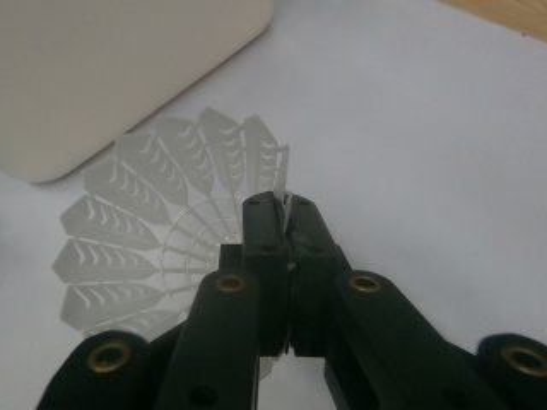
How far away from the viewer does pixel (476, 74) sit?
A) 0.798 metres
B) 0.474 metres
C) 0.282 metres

C

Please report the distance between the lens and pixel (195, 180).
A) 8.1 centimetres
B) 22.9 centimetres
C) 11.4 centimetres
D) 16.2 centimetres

D

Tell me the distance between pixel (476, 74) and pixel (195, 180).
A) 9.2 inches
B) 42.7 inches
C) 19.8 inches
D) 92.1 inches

A

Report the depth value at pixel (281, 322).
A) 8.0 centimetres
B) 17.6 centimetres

A

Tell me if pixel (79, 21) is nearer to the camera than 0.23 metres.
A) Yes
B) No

A

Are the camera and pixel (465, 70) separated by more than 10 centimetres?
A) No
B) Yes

B

